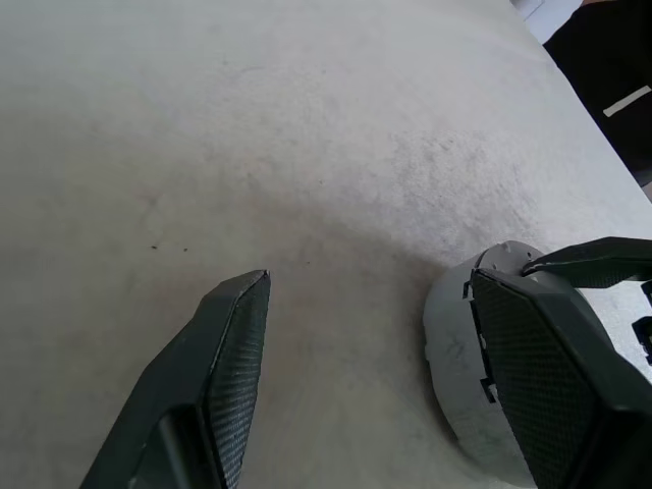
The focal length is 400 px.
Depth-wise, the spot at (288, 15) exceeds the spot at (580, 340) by 15.8 cm.
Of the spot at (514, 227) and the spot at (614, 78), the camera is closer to the spot at (514, 227).
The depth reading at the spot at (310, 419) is 12.2 cm.
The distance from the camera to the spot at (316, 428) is 12.1 cm.
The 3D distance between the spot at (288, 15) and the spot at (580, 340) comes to 22.5 cm.
